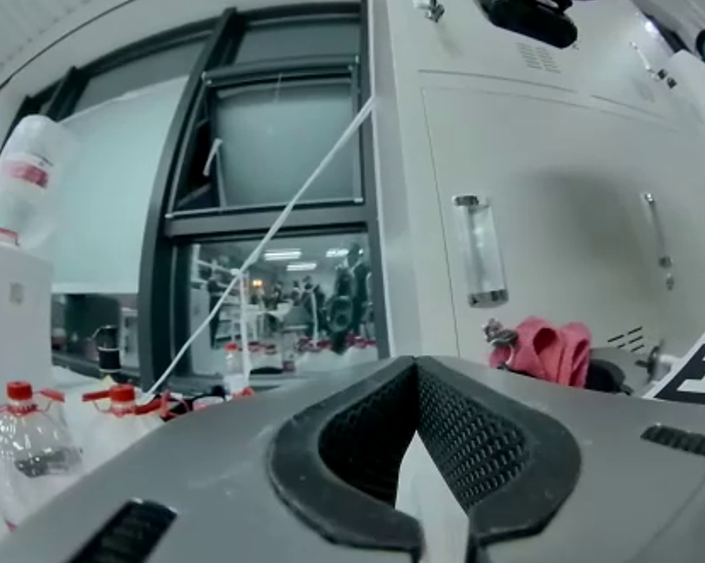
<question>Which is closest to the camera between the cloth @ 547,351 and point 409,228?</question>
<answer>The cloth @ 547,351.</answer>
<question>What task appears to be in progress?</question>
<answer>Unclear; the gripper is holding nothing identifiable.</answer>
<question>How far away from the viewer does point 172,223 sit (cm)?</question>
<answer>Around 100.0 cm.</answer>
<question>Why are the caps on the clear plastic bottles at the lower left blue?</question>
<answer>The caps on those bottles are red, not blue.</answer>
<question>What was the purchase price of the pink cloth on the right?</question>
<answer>The photo cannot show that.</answer>
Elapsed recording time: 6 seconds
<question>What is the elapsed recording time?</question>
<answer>The elapsed recording time is 6 seconds.</answer>
